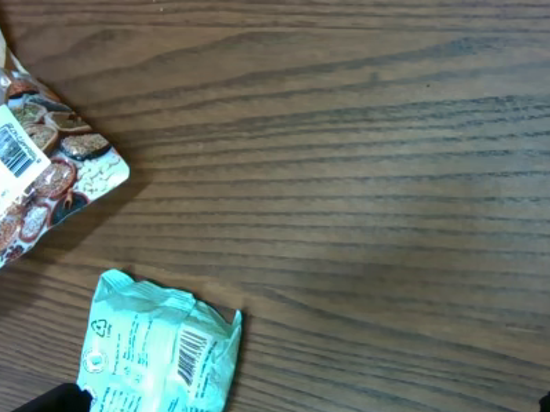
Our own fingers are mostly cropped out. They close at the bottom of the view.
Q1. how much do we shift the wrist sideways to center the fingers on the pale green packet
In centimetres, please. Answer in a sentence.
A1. The off-center distance of the pale green packet from the gripper centerline is 7.8 cm left.

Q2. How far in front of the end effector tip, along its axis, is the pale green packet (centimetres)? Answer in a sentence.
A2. In the pointing direction, the distance still to close between the jaws and the pale green packet is 9.6 cm.

